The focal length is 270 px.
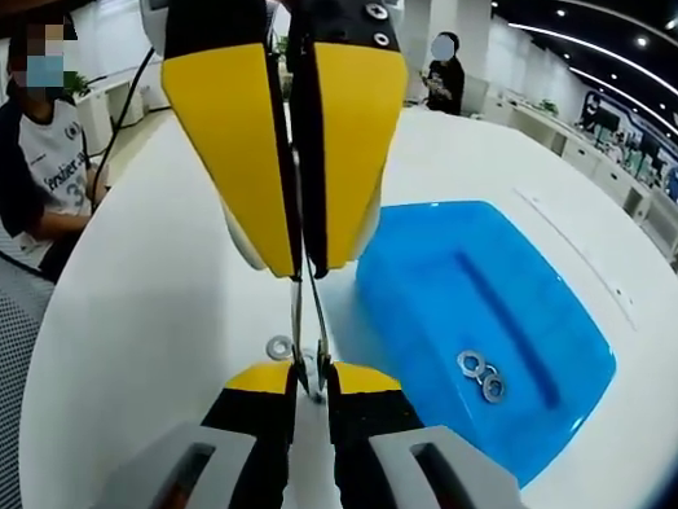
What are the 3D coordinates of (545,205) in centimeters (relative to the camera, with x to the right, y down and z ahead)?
(33.4, -7.2, 34.2)

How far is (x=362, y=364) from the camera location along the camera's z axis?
0.476ft

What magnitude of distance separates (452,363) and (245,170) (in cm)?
15.6

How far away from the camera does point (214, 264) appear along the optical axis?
0.185 meters

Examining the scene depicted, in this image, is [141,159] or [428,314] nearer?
[428,314]

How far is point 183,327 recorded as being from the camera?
14.4cm

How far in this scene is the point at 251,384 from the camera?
0.083 metres

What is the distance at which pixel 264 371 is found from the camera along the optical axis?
0.093 m

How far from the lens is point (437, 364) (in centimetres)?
10.2

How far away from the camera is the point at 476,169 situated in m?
0.393

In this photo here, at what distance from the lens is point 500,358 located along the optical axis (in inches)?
5.89

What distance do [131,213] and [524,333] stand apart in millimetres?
365

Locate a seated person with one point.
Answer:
(48, 171)

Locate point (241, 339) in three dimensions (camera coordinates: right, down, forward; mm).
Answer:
(-56, 50, 146)

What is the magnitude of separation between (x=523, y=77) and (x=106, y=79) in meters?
7.087

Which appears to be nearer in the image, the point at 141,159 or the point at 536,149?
the point at 141,159

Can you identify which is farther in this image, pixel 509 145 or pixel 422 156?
pixel 509 145

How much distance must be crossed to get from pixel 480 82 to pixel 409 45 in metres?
2.100
